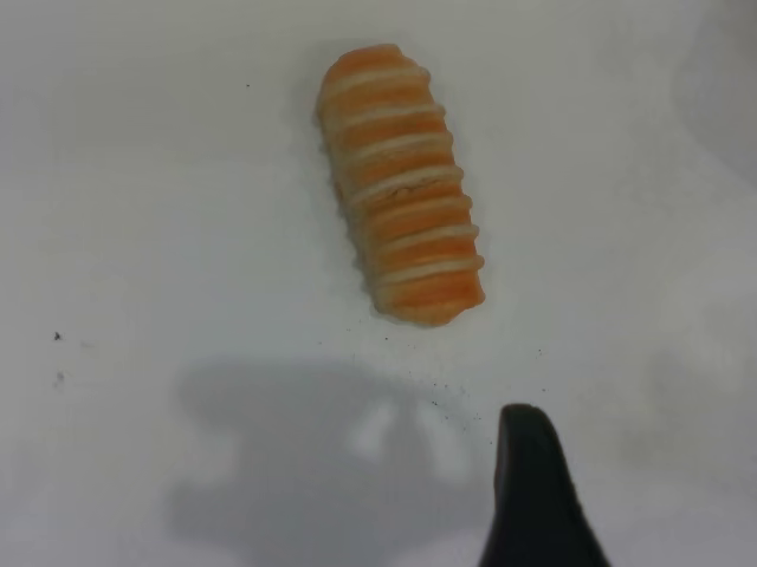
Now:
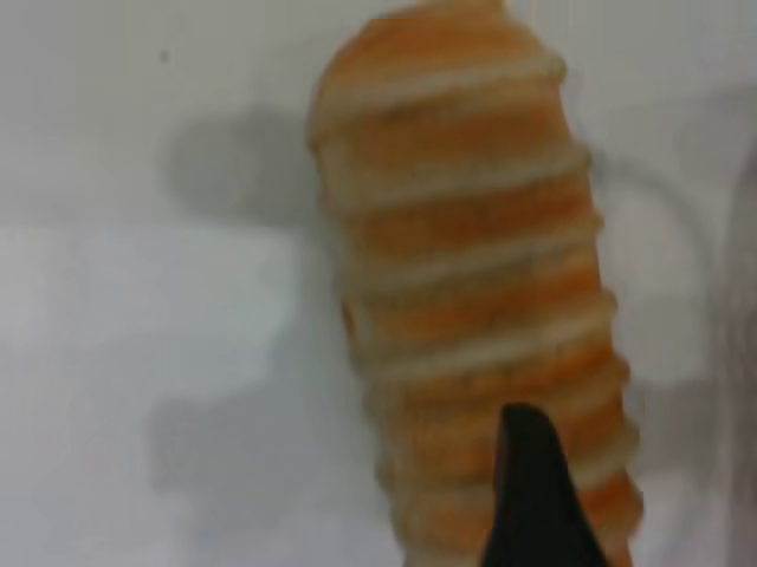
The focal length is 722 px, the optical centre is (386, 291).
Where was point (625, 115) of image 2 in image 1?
[465, 137]
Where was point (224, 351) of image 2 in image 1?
[286, 246]
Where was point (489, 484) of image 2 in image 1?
on the gripper
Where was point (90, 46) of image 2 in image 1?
[223, 116]
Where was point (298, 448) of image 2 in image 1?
[323, 290]
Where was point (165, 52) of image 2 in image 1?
[255, 117]
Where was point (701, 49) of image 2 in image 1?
[498, 107]
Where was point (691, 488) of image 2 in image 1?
[515, 306]
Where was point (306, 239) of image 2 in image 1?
[322, 195]
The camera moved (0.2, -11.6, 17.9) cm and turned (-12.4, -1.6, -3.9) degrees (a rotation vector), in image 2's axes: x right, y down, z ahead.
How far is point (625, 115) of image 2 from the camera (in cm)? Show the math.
Match in image 1: (465, 137)
Lens distortion: small
Without the rotation = (465, 137) rotated by (12.4, 1.6, 3.9) degrees = (509, -31)
Disparity in y = -31 - 115 = -146 px
Pixels from centre = -31 - 291 = -322 px
Depth = (focal length · move down - pixels from centre · move ahead) / disparity = (722 · (-11.6) - (-322) · 17.9) / (-146) = (-8375.2 - (-5763.8)) / (-146) = -2611.4 / (-146) = 17.9 cm
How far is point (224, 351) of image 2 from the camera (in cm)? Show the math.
Match in image 1: (286, 246)
Lens distortion: small
Without the rotation = (286, 246) rotated by (12.4, 1.6, 3.9) degrees = (312, 79)
Disparity in y = 79 - 351 = -272 px
Pixels from centre = 79 - 291 = -212 px
Depth = (focal length · move down - pixels from centre · move ahead) / disparity = (722 · (-11.6) - (-212) · 17.9) / (-272) = (-8375.2 - (-3794.8)) / (-272) = -4580.4 / (-272) = 16.8 cm
